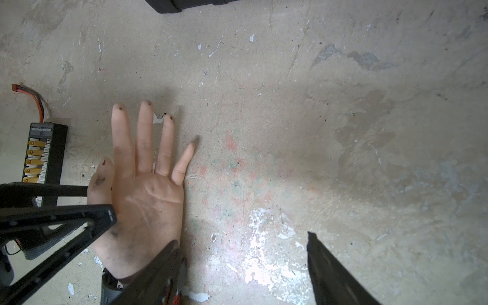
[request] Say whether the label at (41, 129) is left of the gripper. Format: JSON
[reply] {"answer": true}
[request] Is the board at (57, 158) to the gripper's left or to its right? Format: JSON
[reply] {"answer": "left"}
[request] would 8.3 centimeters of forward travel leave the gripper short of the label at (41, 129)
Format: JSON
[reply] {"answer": true}
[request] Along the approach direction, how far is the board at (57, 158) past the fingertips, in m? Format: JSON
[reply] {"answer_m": 0.184}
